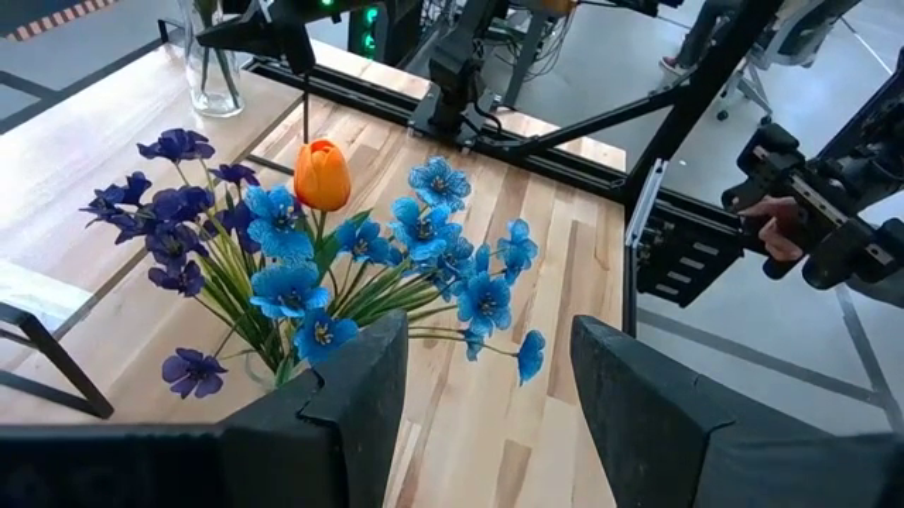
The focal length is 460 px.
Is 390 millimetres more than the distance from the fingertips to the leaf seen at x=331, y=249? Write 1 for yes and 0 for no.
1
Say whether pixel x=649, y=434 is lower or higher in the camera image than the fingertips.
lower
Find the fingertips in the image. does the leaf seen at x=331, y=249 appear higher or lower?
higher
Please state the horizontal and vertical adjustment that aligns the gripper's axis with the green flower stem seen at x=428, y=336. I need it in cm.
4.3 centimetres left, 22.0 centimetres down
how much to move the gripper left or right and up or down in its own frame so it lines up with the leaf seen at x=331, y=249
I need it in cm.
8.2 centimetres left, 2.9 centimetres down
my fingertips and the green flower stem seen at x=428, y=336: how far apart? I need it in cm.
approx. 44.6 centimetres
